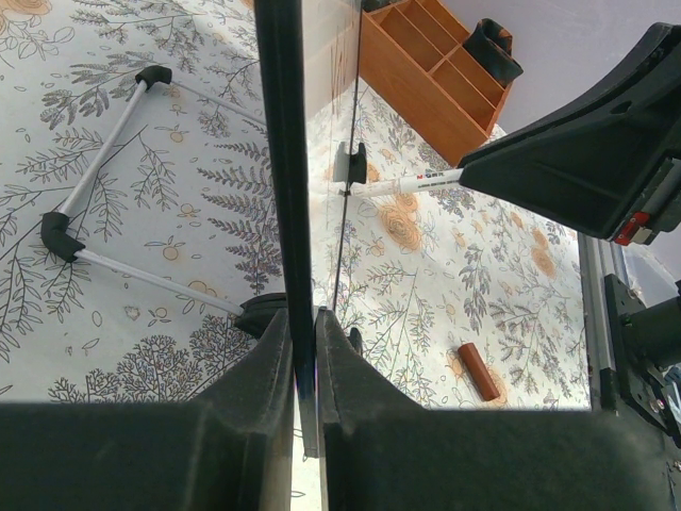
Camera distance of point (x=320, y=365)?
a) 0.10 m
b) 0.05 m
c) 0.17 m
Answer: a) 0.10 m
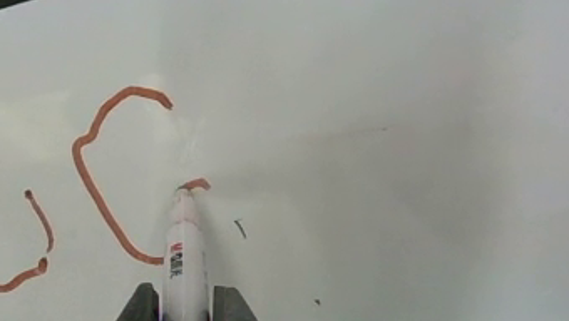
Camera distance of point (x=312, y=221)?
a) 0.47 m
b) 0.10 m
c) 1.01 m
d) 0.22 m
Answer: d) 0.22 m
